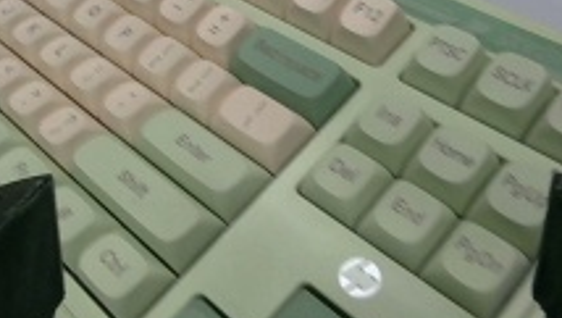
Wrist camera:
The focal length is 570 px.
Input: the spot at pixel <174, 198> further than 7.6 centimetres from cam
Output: yes
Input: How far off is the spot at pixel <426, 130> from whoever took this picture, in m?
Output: 0.152 metres
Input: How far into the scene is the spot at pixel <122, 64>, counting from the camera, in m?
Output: 0.188 metres
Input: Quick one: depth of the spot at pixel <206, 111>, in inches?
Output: 6.6 inches
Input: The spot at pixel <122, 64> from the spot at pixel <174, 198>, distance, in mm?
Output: 61 millimetres
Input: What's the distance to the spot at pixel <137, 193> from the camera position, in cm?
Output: 15.4 centimetres
